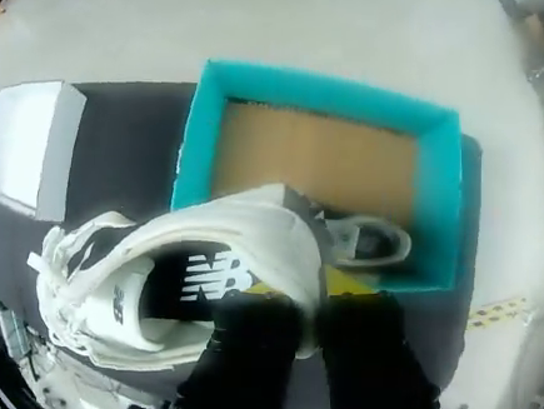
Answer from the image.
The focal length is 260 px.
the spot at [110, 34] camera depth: 1.33 m.
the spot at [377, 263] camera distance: 0.38 m.
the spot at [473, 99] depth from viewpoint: 1.26 m.
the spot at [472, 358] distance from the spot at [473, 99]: 1.79 m.
